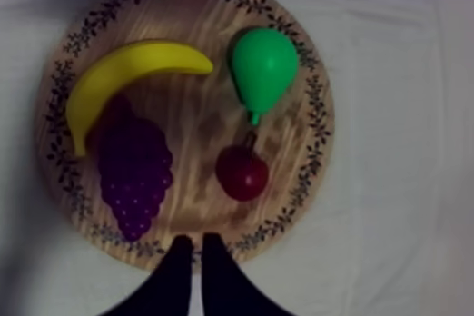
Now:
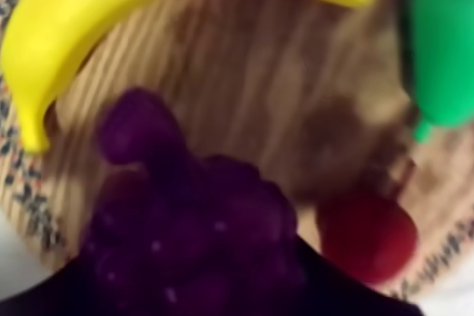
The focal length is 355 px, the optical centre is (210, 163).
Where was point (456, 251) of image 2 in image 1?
[308, 184]
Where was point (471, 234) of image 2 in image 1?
[313, 171]
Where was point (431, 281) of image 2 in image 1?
[304, 204]
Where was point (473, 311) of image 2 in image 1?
[352, 234]
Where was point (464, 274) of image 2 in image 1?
[329, 205]
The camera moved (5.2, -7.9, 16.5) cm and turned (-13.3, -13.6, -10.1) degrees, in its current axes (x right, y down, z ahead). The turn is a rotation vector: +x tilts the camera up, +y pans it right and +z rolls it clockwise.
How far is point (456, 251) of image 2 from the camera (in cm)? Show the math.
In image 1: (308, 184)
Lens distortion: too large to triangulate
Depth ≈ 15.3 cm
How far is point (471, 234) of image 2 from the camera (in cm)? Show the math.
In image 1: (313, 171)
Lens distortion: too large to triangulate
Depth ≈ 14.8 cm
